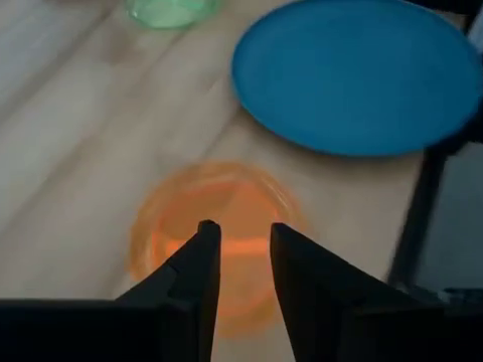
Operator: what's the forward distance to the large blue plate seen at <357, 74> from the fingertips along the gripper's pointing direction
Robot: 0.286m
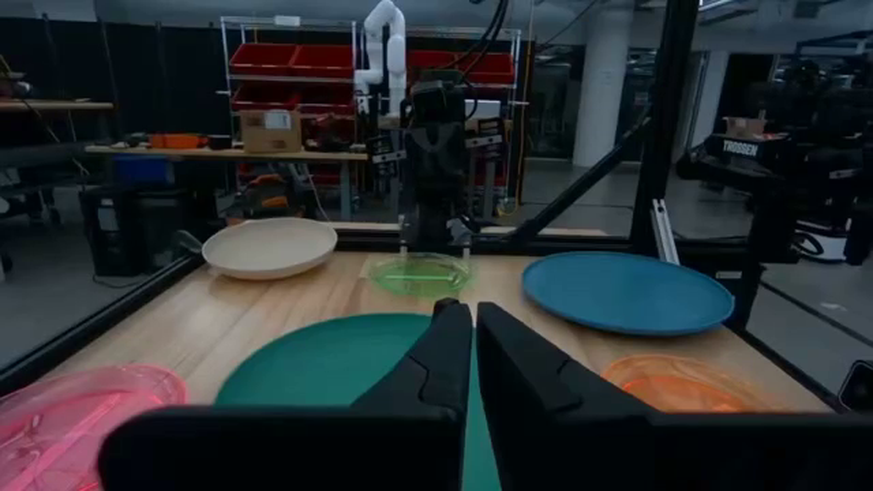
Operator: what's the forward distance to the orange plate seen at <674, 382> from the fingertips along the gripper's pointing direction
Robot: 0.256m
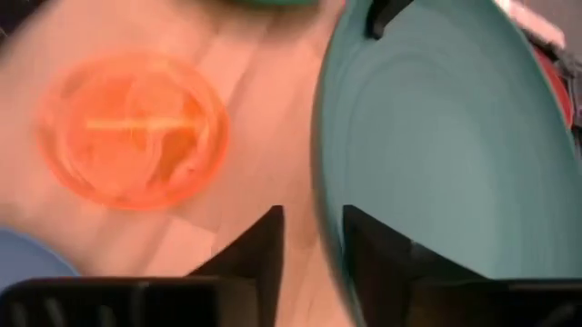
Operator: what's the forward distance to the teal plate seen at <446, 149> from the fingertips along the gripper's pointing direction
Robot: 0.077m
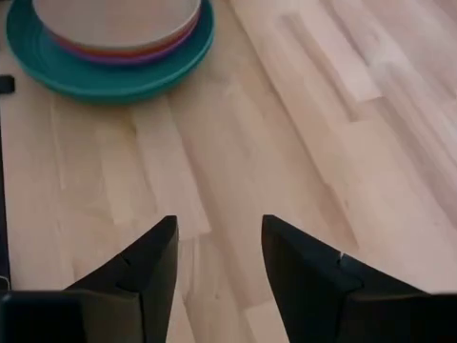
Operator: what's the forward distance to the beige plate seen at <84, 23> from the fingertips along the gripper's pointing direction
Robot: 0.340m
